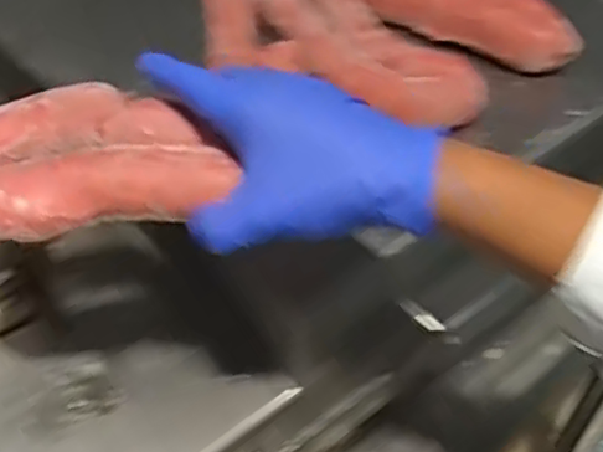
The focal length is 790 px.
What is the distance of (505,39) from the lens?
0.634 meters

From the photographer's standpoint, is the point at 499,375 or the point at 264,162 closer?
the point at 264,162

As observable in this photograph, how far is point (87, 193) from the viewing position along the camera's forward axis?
38.5 cm

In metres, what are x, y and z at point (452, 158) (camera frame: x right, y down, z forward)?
(0.065, -0.029, 0.341)

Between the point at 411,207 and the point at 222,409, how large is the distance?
23.8cm

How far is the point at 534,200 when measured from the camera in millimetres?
334

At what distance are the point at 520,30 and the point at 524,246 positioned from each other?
0.347 metres

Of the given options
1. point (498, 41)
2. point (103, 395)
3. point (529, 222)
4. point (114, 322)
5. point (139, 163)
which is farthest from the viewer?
point (498, 41)

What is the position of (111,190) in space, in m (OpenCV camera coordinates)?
(-0.092, -0.017, 0.384)

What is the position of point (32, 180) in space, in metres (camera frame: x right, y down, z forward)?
(-0.131, -0.022, 0.388)

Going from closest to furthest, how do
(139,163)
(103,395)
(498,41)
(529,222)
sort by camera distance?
(529,222) → (139,163) → (103,395) → (498,41)

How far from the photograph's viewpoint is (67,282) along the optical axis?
595 mm

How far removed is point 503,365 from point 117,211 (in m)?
0.389

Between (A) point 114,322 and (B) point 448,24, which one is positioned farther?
(B) point 448,24

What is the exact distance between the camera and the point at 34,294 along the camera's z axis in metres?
0.554

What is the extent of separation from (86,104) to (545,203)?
0.788 ft

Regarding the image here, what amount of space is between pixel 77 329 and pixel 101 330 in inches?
0.64

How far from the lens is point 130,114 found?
0.419 metres

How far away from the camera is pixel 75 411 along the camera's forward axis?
50.4 centimetres

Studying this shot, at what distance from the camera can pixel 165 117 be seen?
413mm

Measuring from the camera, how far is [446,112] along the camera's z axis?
58.2 centimetres

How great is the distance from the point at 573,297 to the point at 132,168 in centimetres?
21.2

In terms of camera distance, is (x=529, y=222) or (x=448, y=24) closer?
(x=529, y=222)
